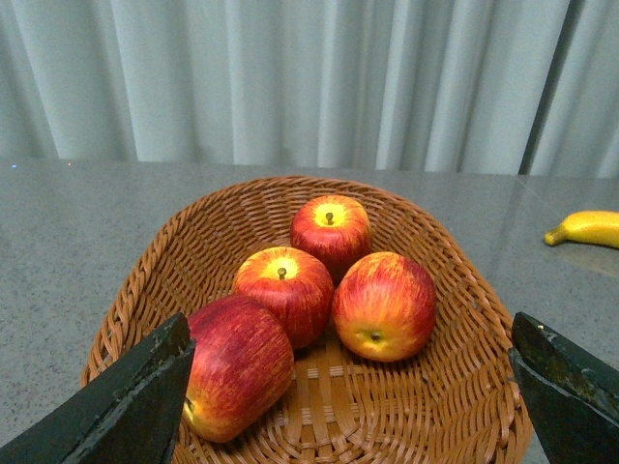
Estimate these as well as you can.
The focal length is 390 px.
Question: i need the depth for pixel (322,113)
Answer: That's 60.3cm.

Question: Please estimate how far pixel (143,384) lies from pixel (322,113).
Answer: My estimate is 57.5cm.

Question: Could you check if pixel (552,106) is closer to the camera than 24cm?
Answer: no

